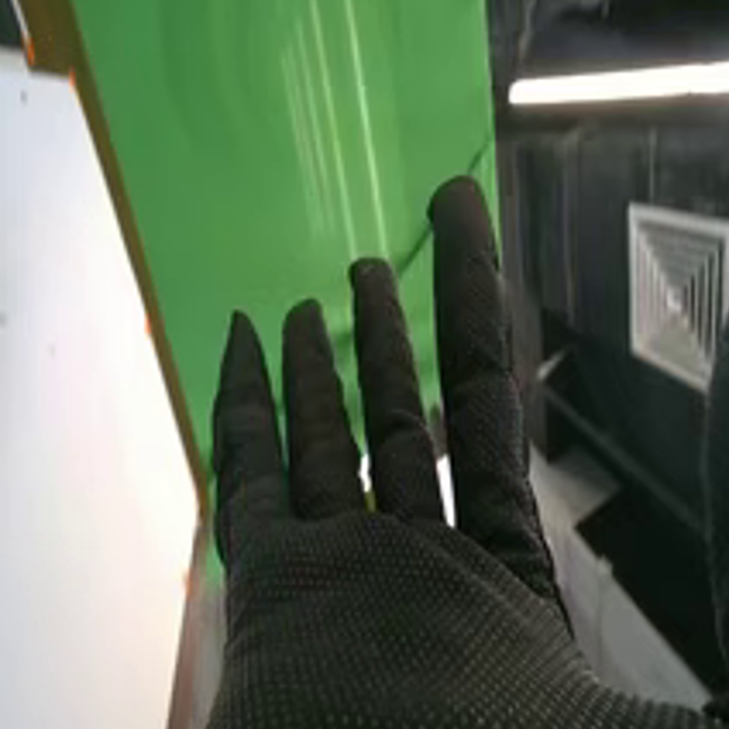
**Is the point at column 703, row 12 nearer to the camera than the point at column 29, row 624, or the other way round? Reply in plain English.**
The point at column 29, row 624 is nearer.

**Is the point at column 187, row 479 nearer to the camera than the point at column 208, row 349, or the other way round? Reply in plain English.**
The point at column 187, row 479 is nearer.

**Is the point at column 156, row 15 nearer to the camera than the point at column 390, row 159, or the other way round? Reply in plain English.**
The point at column 156, row 15 is nearer.

**I need the actual distance from the point at column 214, row 146 to the point at column 703, row 12, not the on-screen one. Reply in plain English.**
Close to 185 centimeters.

**What's the camera's distance to the point at column 214, row 146? Reply in plain English.**
It's roughly 122 centimeters from the lens.

